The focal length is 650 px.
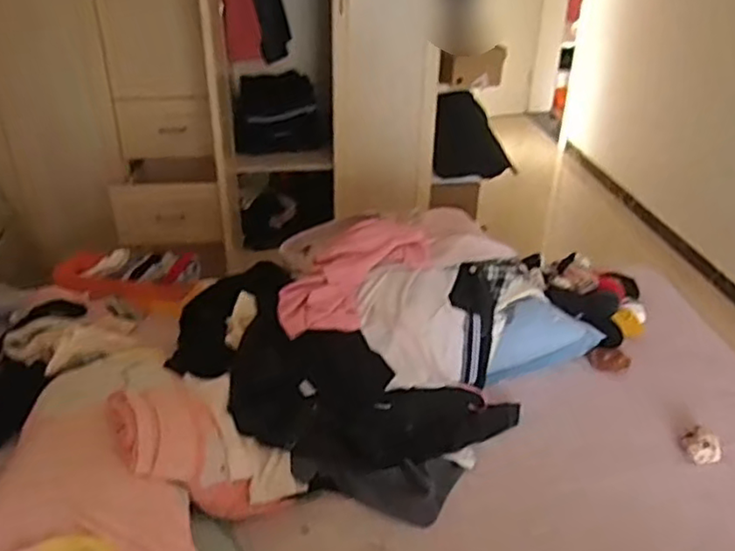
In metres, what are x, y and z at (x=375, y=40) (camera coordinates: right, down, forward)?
(0.030, -0.907, 2.522)

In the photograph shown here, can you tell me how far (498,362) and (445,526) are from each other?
0.437 metres

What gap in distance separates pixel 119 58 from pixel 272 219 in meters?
0.897

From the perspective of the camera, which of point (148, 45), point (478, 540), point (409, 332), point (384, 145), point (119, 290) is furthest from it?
point (384, 145)

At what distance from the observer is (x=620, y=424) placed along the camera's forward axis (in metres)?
1.329

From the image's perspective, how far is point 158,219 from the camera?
7.793 feet

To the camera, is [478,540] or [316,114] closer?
[478,540]

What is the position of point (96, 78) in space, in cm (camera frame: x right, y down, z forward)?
(-102.4, -74.5, 244.2)

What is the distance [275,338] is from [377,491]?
36.3 centimetres

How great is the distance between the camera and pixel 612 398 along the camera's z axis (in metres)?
1.395

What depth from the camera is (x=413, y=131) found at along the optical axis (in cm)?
270.3

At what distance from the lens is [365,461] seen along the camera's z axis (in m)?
1.284

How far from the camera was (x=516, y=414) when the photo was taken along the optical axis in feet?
4.503

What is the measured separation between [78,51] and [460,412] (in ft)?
6.473

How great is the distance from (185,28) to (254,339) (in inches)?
61.40

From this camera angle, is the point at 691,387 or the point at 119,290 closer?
the point at 691,387

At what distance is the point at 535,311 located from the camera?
1.559 metres

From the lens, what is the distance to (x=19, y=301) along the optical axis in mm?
1713

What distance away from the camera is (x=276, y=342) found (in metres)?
1.325

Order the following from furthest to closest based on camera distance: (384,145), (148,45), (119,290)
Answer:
(384,145) > (148,45) > (119,290)

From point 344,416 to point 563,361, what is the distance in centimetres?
54.7

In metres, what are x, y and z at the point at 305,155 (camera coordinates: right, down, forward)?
(-0.265, -0.512, 2.770)

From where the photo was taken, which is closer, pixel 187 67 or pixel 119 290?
pixel 119 290
